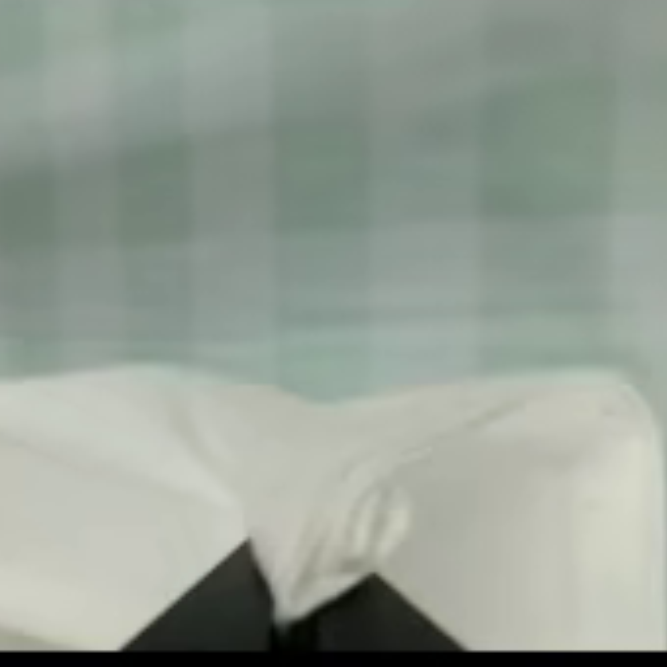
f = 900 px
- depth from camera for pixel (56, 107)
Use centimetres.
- around 37.4 cm
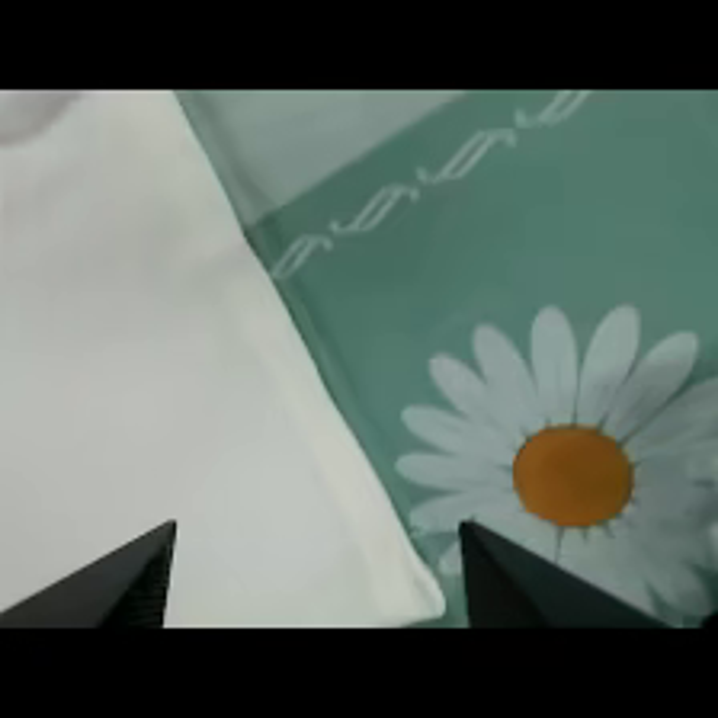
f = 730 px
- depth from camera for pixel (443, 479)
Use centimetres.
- around 26.2 cm
